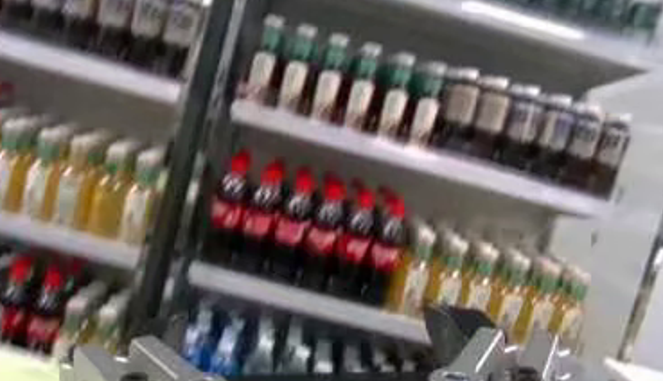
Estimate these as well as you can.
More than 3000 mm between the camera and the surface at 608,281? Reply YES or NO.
NO
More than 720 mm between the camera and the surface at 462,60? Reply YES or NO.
YES
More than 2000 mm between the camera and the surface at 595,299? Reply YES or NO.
NO
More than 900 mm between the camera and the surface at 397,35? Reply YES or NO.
YES
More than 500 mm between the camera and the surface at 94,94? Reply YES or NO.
YES
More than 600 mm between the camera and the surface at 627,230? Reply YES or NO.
YES
